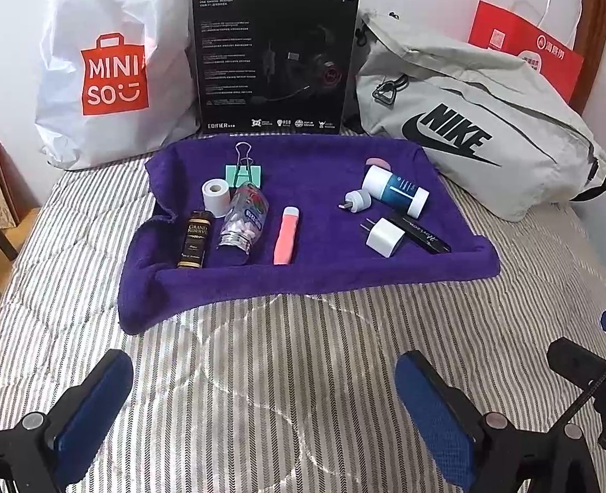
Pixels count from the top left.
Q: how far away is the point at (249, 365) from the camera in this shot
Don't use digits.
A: twenty-four centimetres
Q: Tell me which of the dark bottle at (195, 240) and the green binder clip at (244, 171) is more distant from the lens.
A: the green binder clip
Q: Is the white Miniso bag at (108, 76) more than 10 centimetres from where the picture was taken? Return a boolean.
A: true
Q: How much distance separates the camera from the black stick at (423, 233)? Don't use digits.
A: thirty-three centimetres
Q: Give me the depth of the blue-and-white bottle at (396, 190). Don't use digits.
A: thirty-five centimetres
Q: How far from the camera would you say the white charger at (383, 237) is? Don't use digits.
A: thirty-one centimetres
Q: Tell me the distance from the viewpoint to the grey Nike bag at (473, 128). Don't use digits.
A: thirty-five centimetres
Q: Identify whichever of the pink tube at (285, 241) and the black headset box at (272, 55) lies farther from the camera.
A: the black headset box
